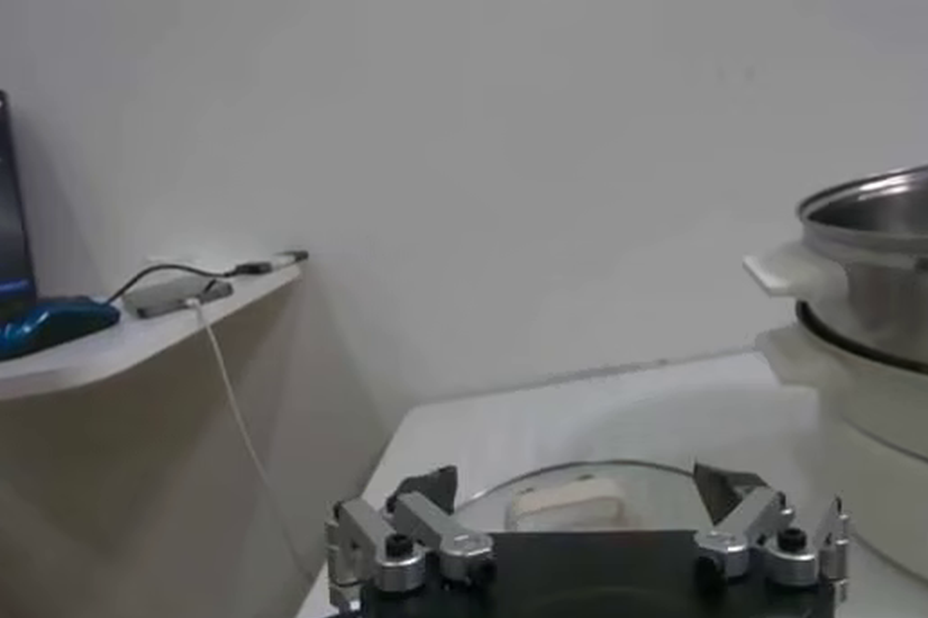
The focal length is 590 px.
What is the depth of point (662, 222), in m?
0.703
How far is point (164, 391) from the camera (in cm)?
79.9
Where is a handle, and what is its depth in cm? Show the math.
Position in the image: (799, 274)
Opposite edges: (748, 271), (844, 271)
Apparent size = 844 - 748 = 96 px
Physical size: about 6.1 cm
Depth = focal length * physical size / apparent size = 590 * 6.1 / 96 = 37.5 cm
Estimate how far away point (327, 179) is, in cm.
70.6
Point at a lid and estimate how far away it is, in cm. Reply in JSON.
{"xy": [609, 494], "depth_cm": 39.9}
